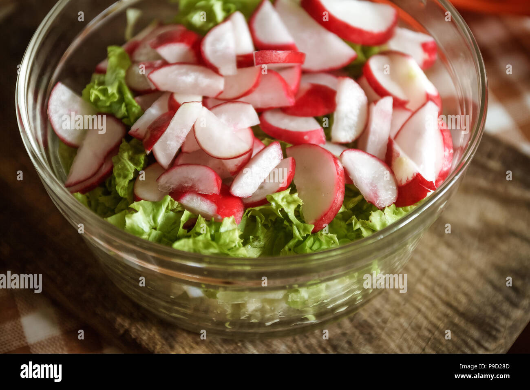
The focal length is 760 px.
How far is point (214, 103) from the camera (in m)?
0.29
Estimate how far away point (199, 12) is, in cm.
32.6
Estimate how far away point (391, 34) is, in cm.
32.4
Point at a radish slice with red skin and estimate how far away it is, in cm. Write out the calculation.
Pixel: (317, 183)
Edge pixels: (310, 144), (325, 227)
Size in pixels = sqrt((325 - 310)^2 + (227 - 144)^2) = 84 px
Actual size ≈ 3.0 cm
Depth = focal length * actual size / size in pixels = 760 * 3.0 / 84 = 27.1 cm
